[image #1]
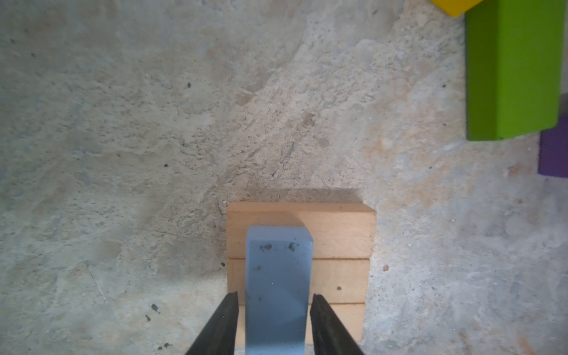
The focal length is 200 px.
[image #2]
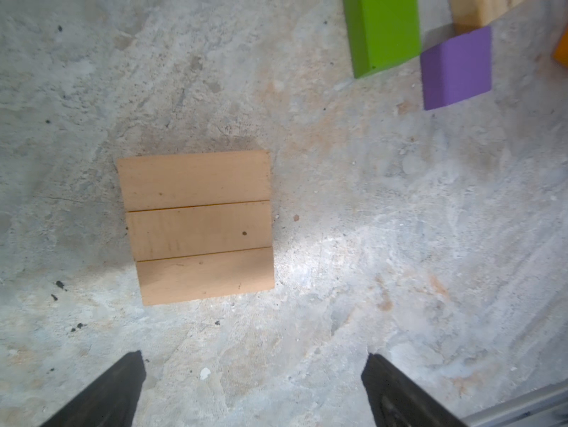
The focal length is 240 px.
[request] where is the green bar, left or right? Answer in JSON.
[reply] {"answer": "right"}
